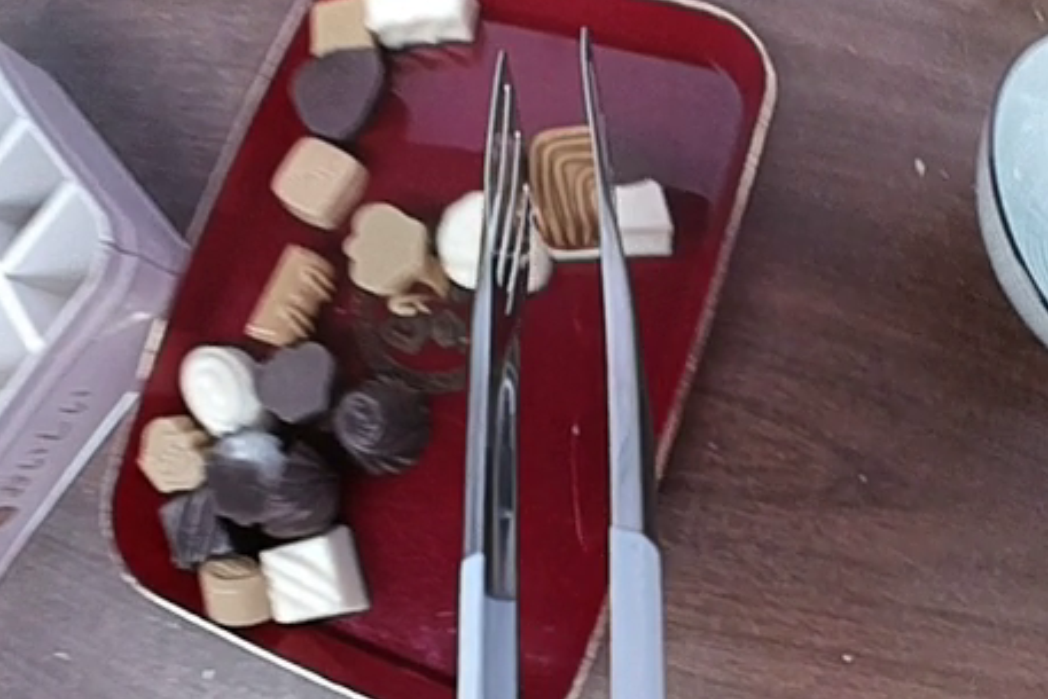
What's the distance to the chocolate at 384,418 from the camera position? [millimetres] Its depth is about 223 mm.
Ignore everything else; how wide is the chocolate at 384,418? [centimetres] 3 cm or so.
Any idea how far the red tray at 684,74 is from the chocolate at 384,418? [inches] Roughly 6 in in a straight line.
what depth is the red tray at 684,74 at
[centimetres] Maybe 24 cm.
